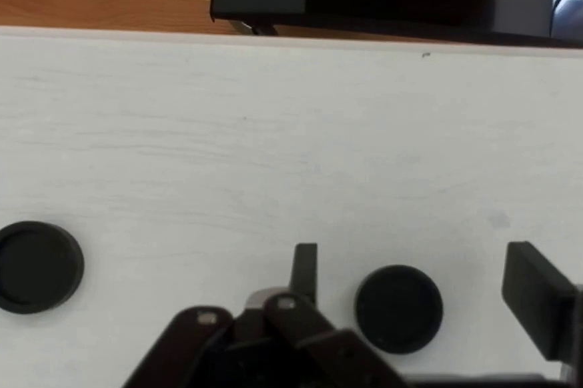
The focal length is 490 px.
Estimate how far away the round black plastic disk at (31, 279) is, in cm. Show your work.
Actual span ≈ 3.1 cm
Endpoints: (31, 221), (31, 313)
Span in the image = 313 − 221 = 92 px
Depth = focal length × actual span ÷ span in the image = 490 × 3.1 ÷ 92 = 16.5 cm
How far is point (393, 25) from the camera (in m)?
0.710
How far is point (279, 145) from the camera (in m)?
0.181
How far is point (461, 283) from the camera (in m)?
0.182
